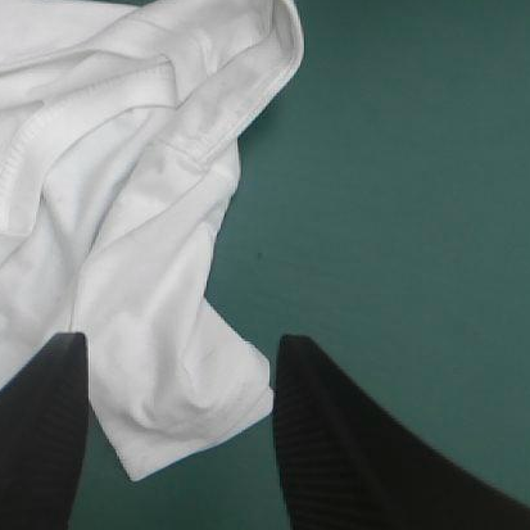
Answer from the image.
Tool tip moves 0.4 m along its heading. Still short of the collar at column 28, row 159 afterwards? no
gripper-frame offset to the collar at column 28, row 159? 0.083 m left, 0.024 m down and 0.236 m forward
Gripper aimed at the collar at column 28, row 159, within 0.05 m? no
